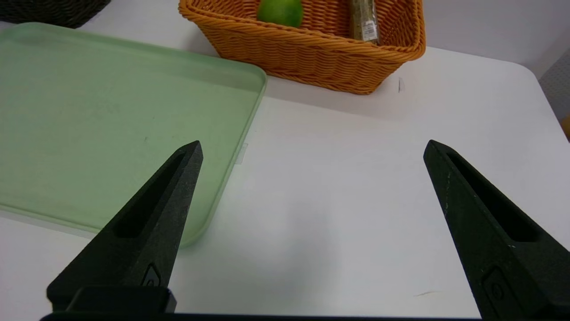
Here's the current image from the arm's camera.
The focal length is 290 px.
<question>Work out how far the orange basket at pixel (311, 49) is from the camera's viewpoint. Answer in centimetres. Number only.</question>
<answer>33.8</answer>
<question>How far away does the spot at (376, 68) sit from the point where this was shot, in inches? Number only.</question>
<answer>13.5</answer>
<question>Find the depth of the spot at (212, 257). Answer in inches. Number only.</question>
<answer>9.8</answer>
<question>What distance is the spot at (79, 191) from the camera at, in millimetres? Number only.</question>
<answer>277</answer>
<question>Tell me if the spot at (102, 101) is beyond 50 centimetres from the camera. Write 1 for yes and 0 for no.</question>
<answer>0</answer>
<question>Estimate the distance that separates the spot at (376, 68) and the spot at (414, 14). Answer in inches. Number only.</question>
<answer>4.0</answer>
